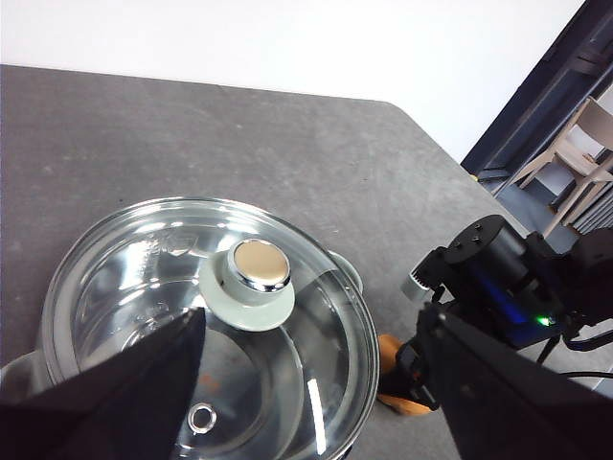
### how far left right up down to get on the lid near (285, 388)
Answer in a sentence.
Translate 25 mm left and 200 mm down.

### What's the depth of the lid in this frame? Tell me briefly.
Roughly 393 mm.

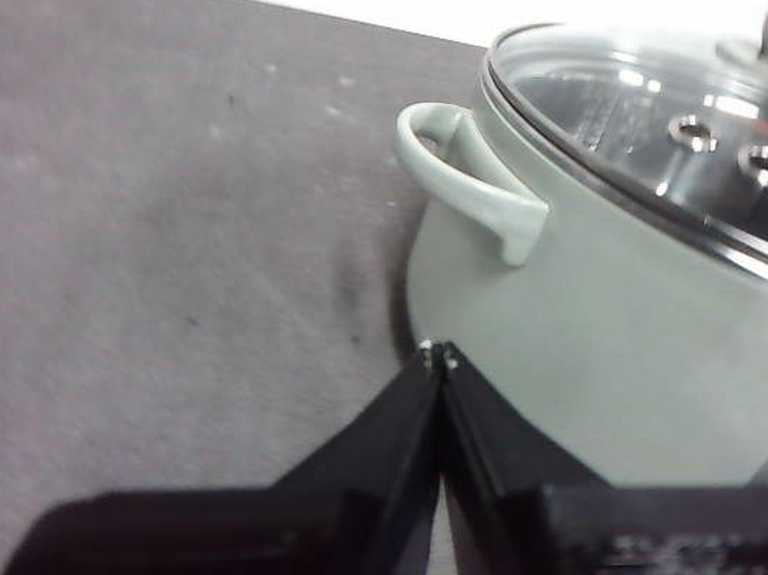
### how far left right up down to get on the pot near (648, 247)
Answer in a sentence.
Translate 63 mm right and 0 mm up.

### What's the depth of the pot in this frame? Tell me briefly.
Roughly 193 mm.

